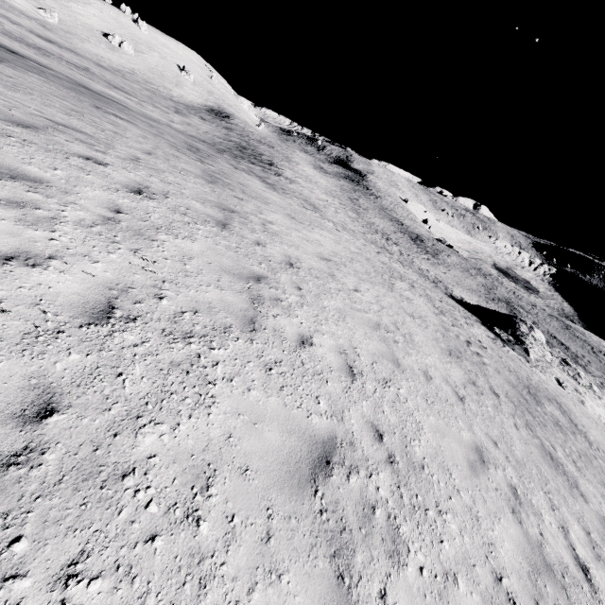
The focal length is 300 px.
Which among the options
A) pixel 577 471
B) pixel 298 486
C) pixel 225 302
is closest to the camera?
pixel 298 486

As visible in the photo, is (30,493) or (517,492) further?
(517,492)

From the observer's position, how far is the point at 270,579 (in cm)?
241

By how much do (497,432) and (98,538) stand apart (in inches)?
340

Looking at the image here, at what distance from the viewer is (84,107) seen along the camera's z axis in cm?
1020

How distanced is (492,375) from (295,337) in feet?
34.4

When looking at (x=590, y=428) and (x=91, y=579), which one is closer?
(x=91, y=579)

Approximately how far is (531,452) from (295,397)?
742 centimetres

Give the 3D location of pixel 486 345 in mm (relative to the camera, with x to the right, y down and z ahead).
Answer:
(10789, 2524, 17750)

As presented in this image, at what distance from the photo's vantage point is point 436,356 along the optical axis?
9.97 metres

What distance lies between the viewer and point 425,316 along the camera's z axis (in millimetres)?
14562

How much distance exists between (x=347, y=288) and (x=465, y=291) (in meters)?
39.9

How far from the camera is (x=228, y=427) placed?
328cm

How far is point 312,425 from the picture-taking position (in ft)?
13.3

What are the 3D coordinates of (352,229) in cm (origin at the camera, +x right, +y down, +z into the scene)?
(564, -833, 3438)

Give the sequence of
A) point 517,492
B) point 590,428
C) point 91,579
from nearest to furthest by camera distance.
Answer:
point 91,579 → point 517,492 → point 590,428

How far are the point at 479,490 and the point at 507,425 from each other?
4323 mm

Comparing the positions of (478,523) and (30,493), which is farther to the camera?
(478,523)

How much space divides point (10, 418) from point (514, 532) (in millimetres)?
6611

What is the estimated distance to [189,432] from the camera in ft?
9.80

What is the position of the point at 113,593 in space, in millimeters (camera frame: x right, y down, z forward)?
(-1173, 1807, 1881)

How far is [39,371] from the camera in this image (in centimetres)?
264

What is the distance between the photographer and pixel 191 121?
55.7 meters
